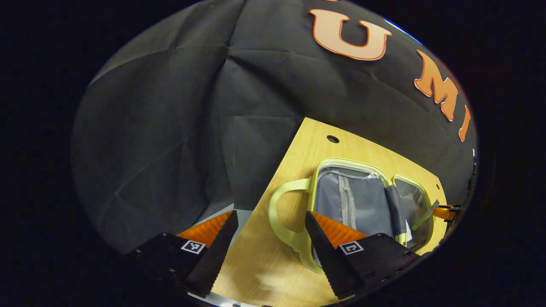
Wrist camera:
- Please compute the straight-line distance between the point at <267, 115> and the point at <348, 155>. I need it in mm. Format: JSON
- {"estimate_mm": 425}
- Please compute the straight-line distance between the point at <183, 199> and the point at <178, 180>. I need it in mm. Format: JSON
- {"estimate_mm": 158}
- Please compute the straight-line distance between the point at <349, 153> and the point at <167, 209>. I need it in mm. Format: JSON
- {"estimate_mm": 866}
